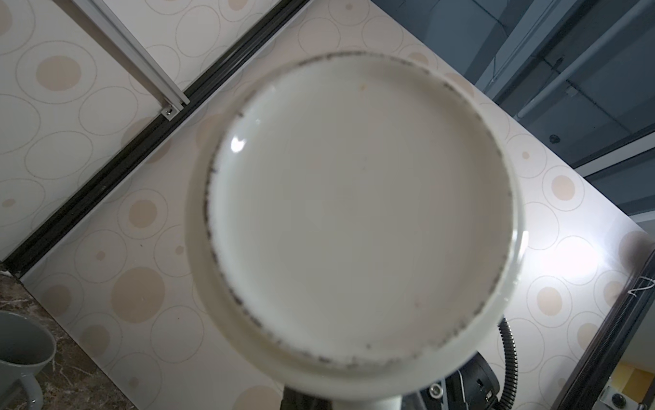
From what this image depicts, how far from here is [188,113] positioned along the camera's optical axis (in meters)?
0.769

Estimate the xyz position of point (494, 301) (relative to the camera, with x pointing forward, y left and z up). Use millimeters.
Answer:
(66, -36, -20)

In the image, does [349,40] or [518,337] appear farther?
[349,40]

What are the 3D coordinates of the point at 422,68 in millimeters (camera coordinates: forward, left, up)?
(70, -21, 28)

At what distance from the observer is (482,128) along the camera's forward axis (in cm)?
6.7

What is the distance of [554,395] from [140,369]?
84.7 centimetres

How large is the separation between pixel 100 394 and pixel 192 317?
17.6cm

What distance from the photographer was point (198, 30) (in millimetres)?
684

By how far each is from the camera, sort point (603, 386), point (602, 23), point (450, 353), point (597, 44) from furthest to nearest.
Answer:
1. point (602, 23)
2. point (597, 44)
3. point (603, 386)
4. point (450, 353)

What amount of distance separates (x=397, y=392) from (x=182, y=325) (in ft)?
2.370

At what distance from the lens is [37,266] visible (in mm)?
733

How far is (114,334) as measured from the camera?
2.288 feet

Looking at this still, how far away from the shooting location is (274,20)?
786mm

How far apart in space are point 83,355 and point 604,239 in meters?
1.077

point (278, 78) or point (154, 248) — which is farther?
point (154, 248)

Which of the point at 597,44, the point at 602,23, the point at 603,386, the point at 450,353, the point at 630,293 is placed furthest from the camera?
the point at 602,23

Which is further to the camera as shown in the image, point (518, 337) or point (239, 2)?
point (239, 2)

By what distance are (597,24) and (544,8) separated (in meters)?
0.614

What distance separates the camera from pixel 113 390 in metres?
0.588

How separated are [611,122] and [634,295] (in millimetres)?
2808

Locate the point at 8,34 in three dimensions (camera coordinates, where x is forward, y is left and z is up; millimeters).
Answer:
(482, 412, 209)

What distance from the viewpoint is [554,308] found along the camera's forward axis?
657mm

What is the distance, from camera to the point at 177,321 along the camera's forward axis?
696 mm
